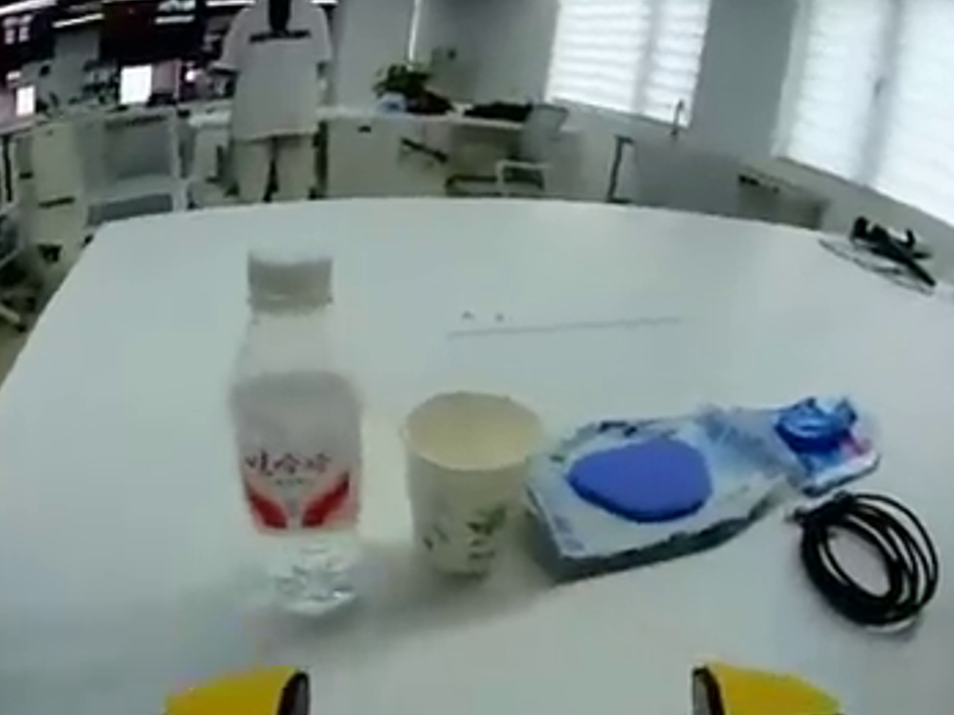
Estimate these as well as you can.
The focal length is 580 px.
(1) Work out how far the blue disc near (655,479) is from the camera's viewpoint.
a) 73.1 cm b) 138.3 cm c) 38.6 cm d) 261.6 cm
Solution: c
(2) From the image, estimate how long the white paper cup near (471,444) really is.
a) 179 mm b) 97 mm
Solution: b
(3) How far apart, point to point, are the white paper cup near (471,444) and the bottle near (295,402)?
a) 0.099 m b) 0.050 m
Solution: a
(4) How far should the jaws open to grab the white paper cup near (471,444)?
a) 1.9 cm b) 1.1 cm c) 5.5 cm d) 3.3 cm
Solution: c
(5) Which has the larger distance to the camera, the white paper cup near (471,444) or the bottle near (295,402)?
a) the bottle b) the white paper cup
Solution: b
